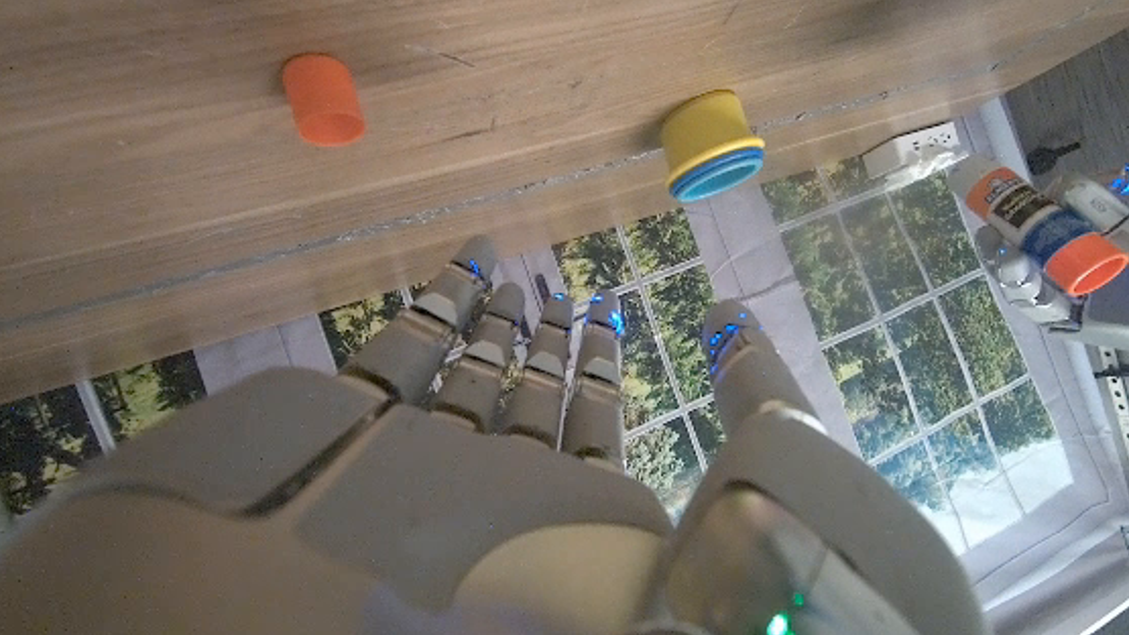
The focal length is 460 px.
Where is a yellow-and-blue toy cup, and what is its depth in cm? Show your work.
Pixel: (715, 145)
Edge pixels: (692, 100), (724, 190)
Apparent span = √((724 − 692)² + (190 − 100)²) = 96 px
Actual span ≈ 7.7 cm
Distance = focal length × actual span / apparent span = 460 × 7.7 / 96 = 36.9 cm
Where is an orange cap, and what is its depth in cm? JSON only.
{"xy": [320, 100], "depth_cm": 18.8}
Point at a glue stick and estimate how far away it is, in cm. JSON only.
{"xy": [1040, 222], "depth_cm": 25.4}
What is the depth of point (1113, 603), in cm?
82.5
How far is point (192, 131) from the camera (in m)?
0.209
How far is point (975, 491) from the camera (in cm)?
79.2
